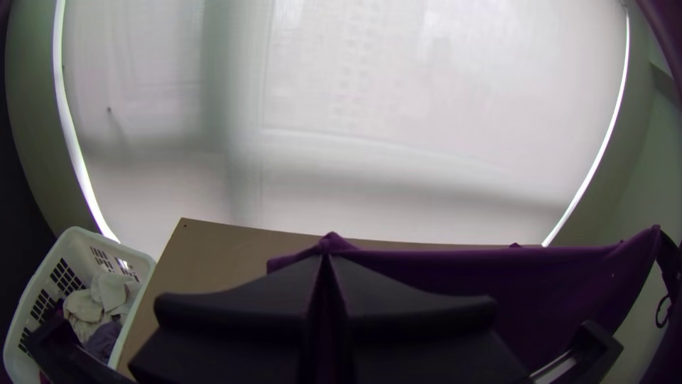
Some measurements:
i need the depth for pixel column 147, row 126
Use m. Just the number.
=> 0.447
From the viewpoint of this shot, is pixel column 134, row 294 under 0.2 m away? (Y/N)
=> N.
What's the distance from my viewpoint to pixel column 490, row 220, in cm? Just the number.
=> 68.1
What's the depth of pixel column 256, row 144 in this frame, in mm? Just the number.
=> 510
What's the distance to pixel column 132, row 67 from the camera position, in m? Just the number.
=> 0.355
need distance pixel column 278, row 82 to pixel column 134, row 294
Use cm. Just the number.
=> 58.0
